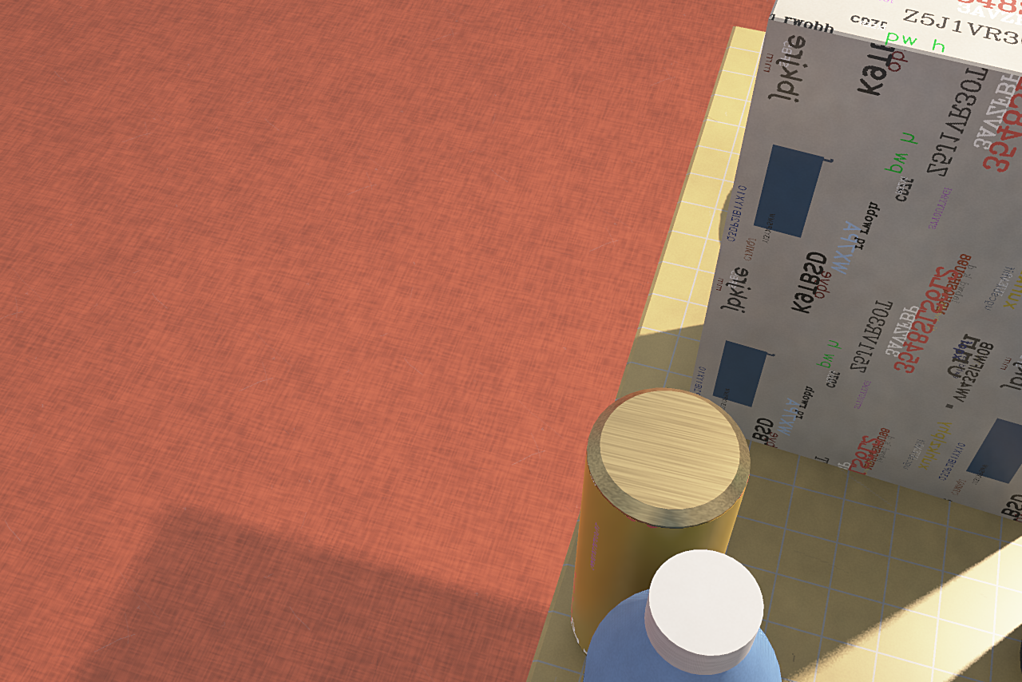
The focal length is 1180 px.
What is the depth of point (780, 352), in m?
0.487
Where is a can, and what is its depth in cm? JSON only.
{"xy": [652, 495], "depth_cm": 37.1}
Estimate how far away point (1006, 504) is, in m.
0.509
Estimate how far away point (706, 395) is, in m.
0.527
